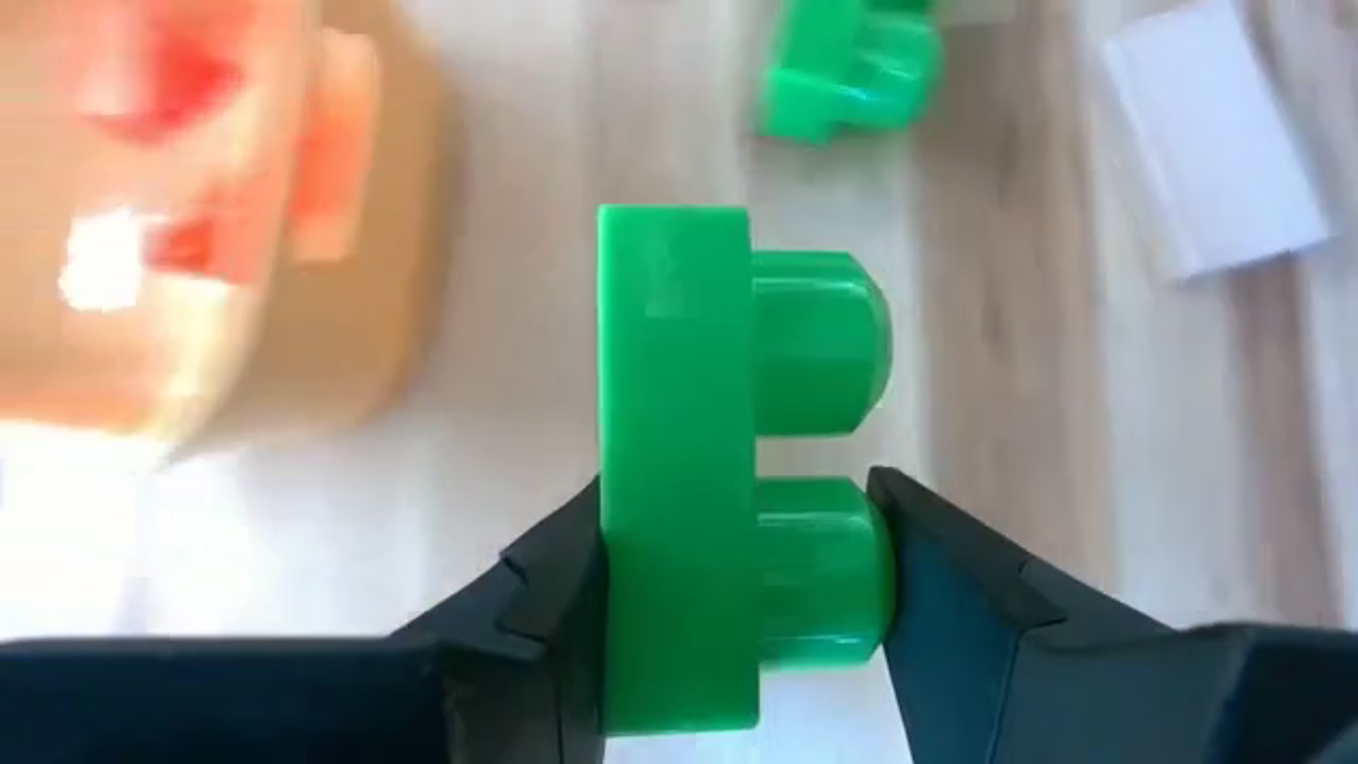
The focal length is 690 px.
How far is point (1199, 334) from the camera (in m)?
0.163
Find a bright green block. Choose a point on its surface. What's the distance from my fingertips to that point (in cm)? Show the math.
Where the fingertips would meet: pixel (748, 509), depth ≈ 11.0 cm
Bright green block: pixel (856, 71), depth ≈ 16.1 cm
Forward = object depth - fingertip depth = 16.1 - 11.0 = 5.1 cm
Right of the fingertips ≈ 3.0 cm
Down from the fingertips ≈ -9.4 cm
Total distance = √(forward² + right² + down²) = √(5.1² + 3.0² + (-9.4)²) = 11.1 cm
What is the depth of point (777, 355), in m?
0.083
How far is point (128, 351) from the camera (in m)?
0.213
